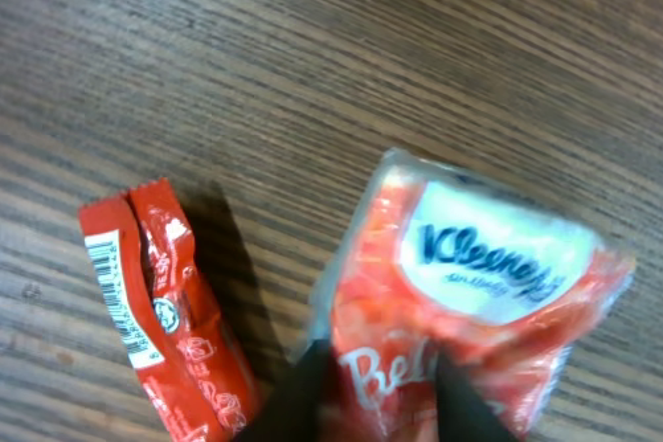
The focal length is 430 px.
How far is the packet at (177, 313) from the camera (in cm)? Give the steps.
Actual size ≈ 2.3 cm
Opposite edges: (122, 337), (214, 298)
Apparent size = √((214 − 122)² + (337 − 298)²) = 100 px
Depth = focal length × actual size ÷ apparent size = 430 × 2.3 ÷ 100 = 9.9 cm
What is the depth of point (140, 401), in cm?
11.7
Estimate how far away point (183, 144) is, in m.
0.10
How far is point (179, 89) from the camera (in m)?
0.10
